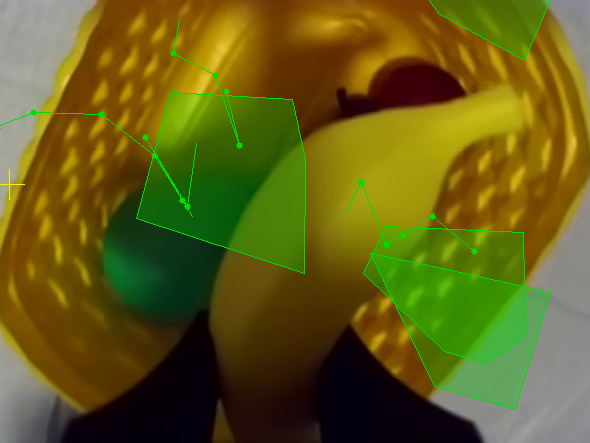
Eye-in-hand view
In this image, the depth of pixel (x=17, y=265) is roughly 14.1 cm.
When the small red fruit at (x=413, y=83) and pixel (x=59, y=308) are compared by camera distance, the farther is the small red fruit at (x=413, y=83).
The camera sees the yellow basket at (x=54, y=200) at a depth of 15.5 cm.
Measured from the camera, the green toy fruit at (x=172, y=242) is 18.4 cm away.
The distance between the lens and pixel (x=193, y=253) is 18.4 cm.
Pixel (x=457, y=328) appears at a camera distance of 18.1 cm.
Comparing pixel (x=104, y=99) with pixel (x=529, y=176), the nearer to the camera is pixel (x=104, y=99).
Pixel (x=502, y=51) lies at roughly 16.2 cm from the camera.
